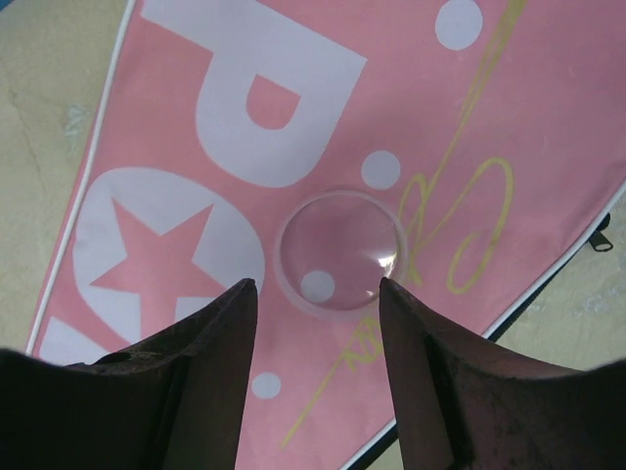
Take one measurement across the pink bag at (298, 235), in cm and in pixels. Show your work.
True size ≈ 26.3 cm
Opposite edges: (61, 235), (588, 235)
Apparent size = 588 - 61 = 527 px
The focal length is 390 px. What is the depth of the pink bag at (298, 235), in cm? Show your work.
Depth = focal length * true size / apparent size = 390 * 26.3 / 527 = 19.5 cm
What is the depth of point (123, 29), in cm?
17.0
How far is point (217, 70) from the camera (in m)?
0.172
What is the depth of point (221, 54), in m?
0.171
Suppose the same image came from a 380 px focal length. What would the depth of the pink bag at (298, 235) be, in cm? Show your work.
Depth = focal length * true size / apparent size = 380 * 26.3 / 527 = 19.0 cm
